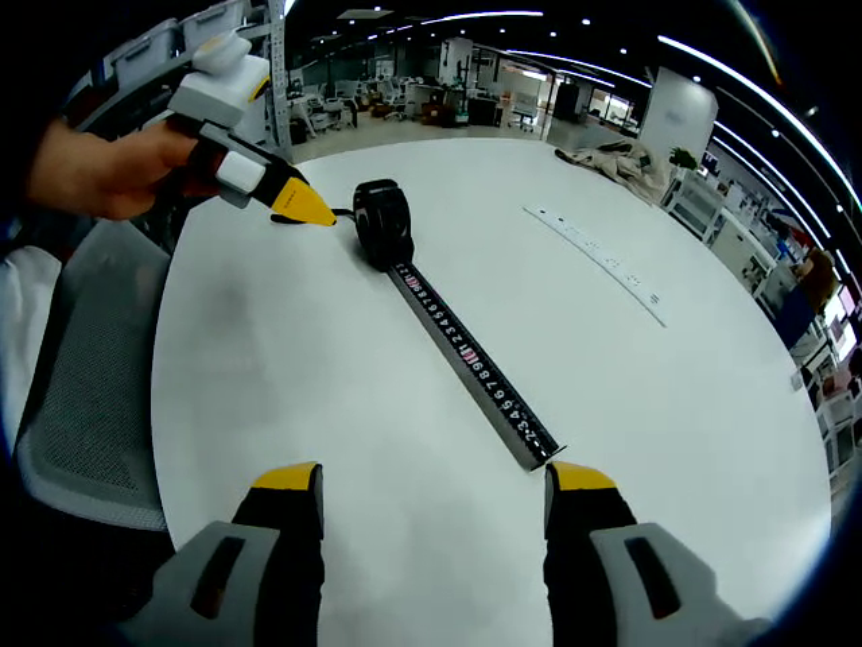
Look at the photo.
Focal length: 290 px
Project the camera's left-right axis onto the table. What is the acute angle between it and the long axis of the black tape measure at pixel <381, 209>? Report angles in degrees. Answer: 57
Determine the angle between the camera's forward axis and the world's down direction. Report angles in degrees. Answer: 40
